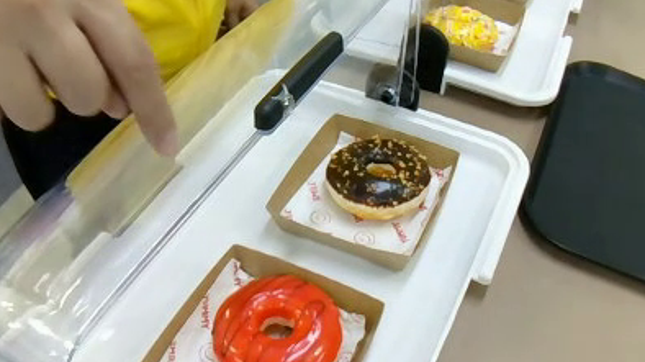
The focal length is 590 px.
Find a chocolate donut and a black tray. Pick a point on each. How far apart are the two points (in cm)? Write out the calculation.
Chocolate donut: at (378, 177), depth ≈ 51.5 cm
Black tray: at (640, 189), depth ≈ 56.0 cm
Gap in the image plane ≈ 28.9 cm
Depth gap = 56.0 − 51.5 = 4.5 cm
Distance = √(gap in the image plane² + depth gap²) = √(28.9² + 4.5²) = 29.2 cm
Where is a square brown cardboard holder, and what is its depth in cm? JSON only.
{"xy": [439, 156], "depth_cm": 55.3}
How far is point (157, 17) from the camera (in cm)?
63.0
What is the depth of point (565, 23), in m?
0.765
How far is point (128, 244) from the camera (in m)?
0.273
